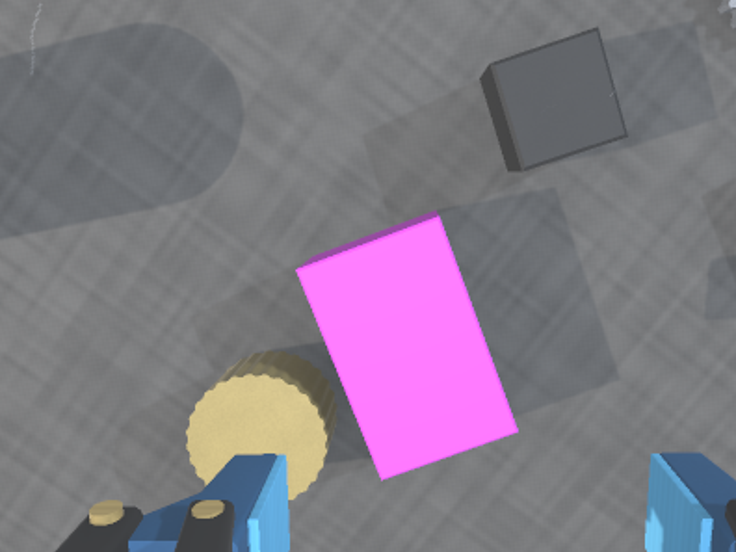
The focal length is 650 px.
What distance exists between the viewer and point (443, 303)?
19.0 centimetres

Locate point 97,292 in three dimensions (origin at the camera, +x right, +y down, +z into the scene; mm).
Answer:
(-92, 6, 232)

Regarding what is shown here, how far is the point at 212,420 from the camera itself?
0.680ft

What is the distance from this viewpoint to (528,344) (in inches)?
8.80

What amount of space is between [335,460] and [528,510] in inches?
2.85

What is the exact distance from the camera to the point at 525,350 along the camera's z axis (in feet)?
0.735

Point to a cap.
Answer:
(264,417)

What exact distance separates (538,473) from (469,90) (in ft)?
0.447

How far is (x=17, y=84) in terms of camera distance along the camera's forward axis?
223 mm

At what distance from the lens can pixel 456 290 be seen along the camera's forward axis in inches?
7.44

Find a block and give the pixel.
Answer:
(552,101)

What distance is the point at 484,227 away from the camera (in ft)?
0.717

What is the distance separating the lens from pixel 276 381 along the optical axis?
20.4 cm

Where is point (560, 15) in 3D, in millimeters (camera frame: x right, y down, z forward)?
(62, -84, 206)

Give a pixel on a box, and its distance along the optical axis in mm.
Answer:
[407,344], 193 mm
